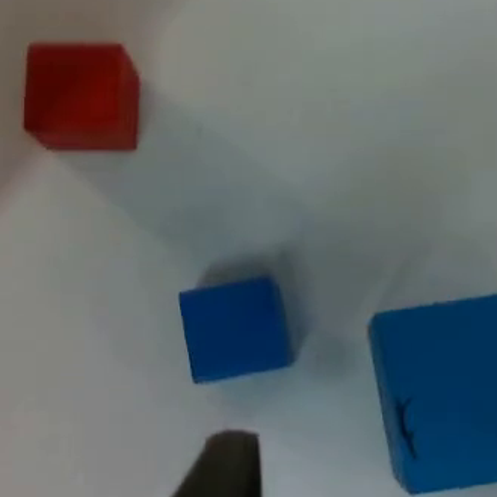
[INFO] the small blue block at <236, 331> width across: 2.9 cm
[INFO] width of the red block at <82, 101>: 3.6 cm
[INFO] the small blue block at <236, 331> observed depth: 27.0 cm
